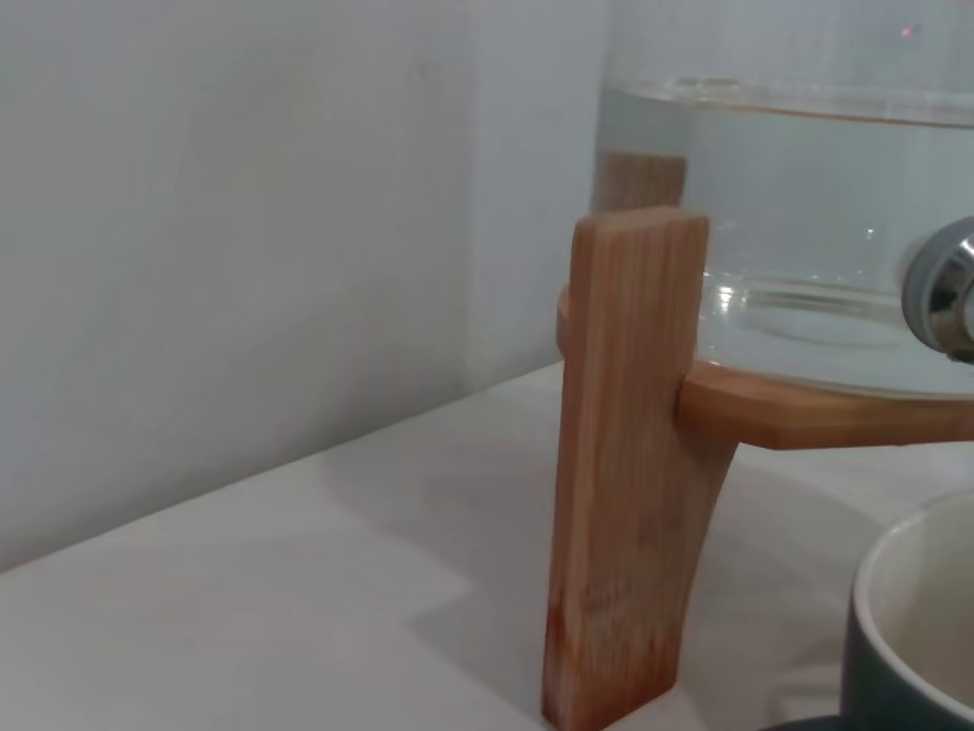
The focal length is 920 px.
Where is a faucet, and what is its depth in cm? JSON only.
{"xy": [947, 291], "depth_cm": 20.7}
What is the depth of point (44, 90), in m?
0.301
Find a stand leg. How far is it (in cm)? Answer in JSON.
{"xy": [615, 459], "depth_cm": 23.1}
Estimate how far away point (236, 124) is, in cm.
35.7
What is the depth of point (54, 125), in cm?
30.6
